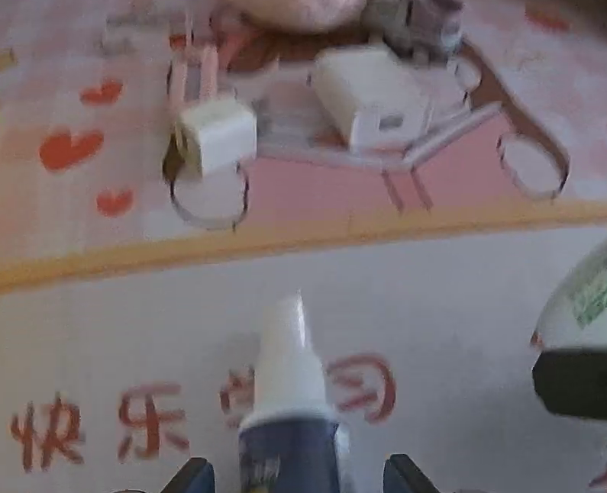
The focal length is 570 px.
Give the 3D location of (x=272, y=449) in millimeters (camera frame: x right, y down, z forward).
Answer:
(-7, 48, 131)

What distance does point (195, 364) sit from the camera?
7.70 inches

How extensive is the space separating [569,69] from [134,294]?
0.317m

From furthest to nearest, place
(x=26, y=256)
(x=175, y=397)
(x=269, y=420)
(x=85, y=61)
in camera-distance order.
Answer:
(x=85, y=61) > (x=26, y=256) > (x=175, y=397) > (x=269, y=420)

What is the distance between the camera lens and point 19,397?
182mm

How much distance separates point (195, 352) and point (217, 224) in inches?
2.38

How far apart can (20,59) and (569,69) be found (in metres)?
0.362

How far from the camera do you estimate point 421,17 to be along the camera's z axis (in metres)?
0.311

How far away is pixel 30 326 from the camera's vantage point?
0.201 metres

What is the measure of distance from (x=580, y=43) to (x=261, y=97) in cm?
26.0

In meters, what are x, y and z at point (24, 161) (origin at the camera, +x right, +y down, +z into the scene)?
(-0.138, -0.046, 0.261)

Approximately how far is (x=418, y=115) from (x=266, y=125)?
0.246ft

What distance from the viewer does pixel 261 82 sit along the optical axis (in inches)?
12.04

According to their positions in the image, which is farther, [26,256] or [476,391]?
[26,256]

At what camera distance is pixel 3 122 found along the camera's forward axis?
28.1cm

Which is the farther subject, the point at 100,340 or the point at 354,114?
the point at 354,114

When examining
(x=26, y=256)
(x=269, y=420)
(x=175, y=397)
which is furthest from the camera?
(x=26, y=256)

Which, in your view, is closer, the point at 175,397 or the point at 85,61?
the point at 175,397

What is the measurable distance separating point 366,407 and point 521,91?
232 mm

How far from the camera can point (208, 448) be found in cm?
17.6

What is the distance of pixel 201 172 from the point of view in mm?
251

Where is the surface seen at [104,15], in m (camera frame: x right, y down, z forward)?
(-0.135, -0.165, 0.359)

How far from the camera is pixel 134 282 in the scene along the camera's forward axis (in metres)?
0.216
